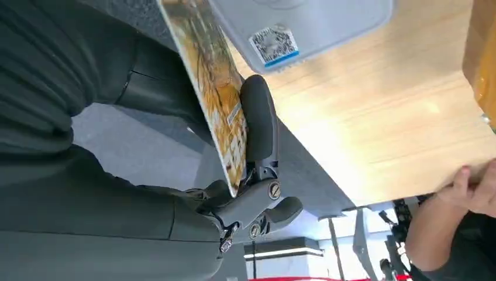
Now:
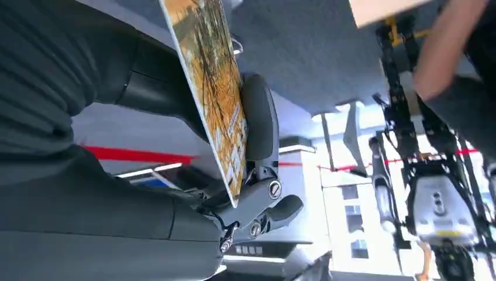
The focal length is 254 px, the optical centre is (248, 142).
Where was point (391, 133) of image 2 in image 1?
[402, 255]
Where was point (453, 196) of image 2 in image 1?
out of view
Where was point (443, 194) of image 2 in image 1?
out of view
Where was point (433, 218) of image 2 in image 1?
out of view
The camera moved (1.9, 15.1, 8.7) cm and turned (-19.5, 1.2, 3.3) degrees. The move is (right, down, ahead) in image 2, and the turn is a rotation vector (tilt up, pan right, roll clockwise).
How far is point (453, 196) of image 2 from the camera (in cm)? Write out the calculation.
Match in image 1: out of view, so can't triangulate
Depth ≈ 137.3 cm
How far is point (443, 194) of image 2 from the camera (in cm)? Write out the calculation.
Match in image 1: out of view, so can't triangulate
Depth ≈ 140.0 cm
